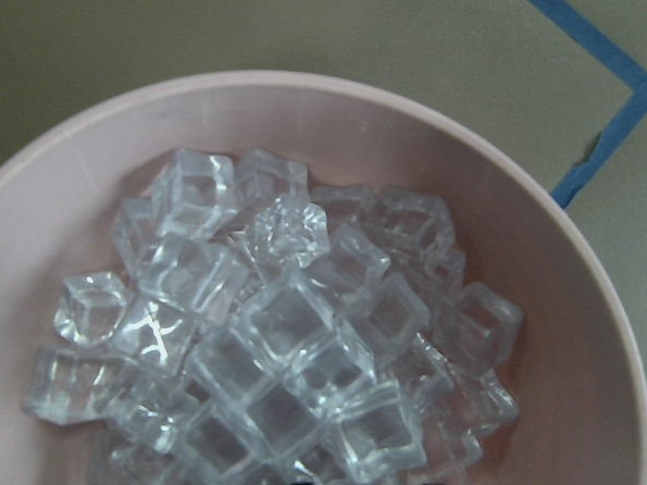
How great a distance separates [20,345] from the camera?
6.66 inches

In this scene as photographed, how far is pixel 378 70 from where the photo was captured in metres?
0.219

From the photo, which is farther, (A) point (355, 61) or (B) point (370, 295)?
(A) point (355, 61)

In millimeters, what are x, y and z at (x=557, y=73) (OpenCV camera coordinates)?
(103, -74, 221)

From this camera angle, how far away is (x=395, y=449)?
0.162m

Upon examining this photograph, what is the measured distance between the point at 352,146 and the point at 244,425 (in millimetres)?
97

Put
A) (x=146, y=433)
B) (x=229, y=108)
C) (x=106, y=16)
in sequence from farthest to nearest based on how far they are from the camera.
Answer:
(x=106, y=16), (x=146, y=433), (x=229, y=108)

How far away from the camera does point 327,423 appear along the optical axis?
164mm

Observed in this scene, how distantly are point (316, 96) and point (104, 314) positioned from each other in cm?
10.2

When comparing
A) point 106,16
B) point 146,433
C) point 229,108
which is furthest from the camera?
point 106,16

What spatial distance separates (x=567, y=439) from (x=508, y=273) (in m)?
0.055

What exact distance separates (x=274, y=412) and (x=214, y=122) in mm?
94

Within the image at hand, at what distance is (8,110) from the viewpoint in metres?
0.218

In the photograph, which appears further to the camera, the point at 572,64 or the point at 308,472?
the point at 572,64

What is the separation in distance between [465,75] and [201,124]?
0.129 metres

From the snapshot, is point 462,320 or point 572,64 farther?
point 572,64

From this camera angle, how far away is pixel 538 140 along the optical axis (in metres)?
0.222

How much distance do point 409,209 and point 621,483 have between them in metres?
0.101

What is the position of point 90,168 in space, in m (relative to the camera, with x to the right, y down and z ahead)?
(-0.067, -0.021, 0.144)

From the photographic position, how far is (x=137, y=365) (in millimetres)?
166

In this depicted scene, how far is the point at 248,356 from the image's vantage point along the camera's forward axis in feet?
0.536

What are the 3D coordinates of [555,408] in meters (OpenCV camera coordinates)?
(0.075, 0.054, 0.163)

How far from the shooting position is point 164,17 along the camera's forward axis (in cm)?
21.7
